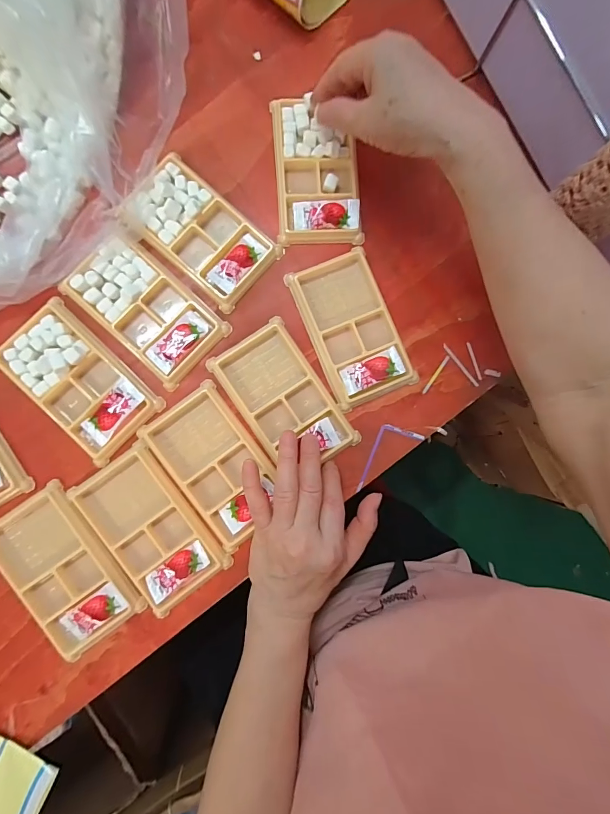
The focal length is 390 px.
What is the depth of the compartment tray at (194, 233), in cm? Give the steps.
Edge pixels: (143, 182), (255, 282)
Physical size ≈ 13.6 cm
Size in the image = sqrt((255 - 143)^2 + (282 - 182)^2) = 150 px
Depth = focal length * physical size / size in the image = 390 * 13.6 / 150 = 35.4 cm
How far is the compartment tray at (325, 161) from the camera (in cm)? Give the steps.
Edge pixels: (309, 92), (319, 244)
Physical size ≈ 14.3 cm
Size in the image = sqrt((319 - 309)^2 + (244 - 92)^2) = 152 px
Depth = focal length * physical size / size in the image = 390 * 14.3 / 152 = 36.7 cm
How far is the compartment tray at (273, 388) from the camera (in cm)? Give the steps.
Edge pixels: (243, 340), (325, 459)
Physical size ≈ 13.3 cm
Size in the image = sqrt((325 - 243)^2 + (459 - 340)^2) = 145 px
Depth = focal length * physical size / size in the image = 390 * 13.3 / 145 = 35.8 cm
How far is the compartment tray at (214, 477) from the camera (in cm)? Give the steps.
Edge pixels: (158, 417), (249, 537)
Physical size ≈ 13.7 cm
Size in the image = sqrt((249 - 158)^2 + (537 - 417)^2) = 151 px
Depth = focal length * physical size / size in the image = 390 * 13.7 / 151 = 35.4 cm
